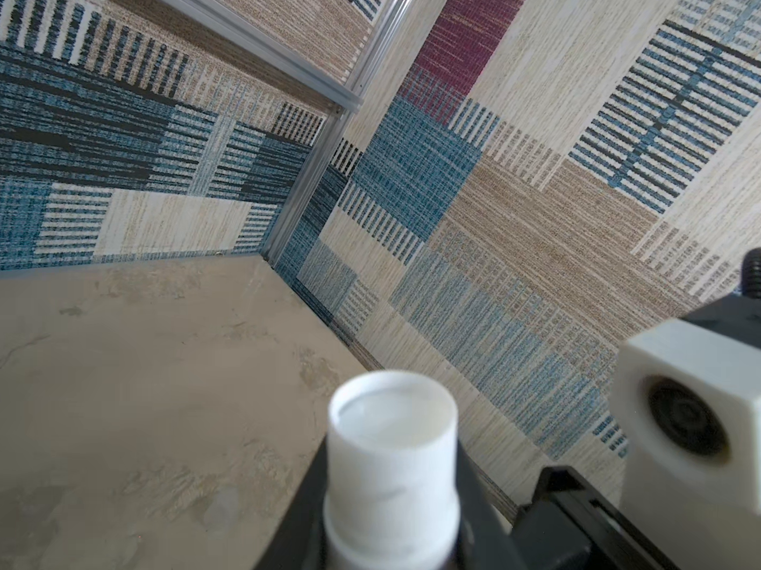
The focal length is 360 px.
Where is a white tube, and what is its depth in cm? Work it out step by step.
Position in the image: (392, 497)
Endpoints: (328, 475), (454, 475)
Apparent size = 454 - 328 = 126 px
Real size ≈ 2.2 cm
Distance = focal length * real size / apparent size = 360 * 2.2 / 126 = 6.3 cm
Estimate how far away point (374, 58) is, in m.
0.72
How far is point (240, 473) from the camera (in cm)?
41.2
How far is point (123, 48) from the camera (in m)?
0.43
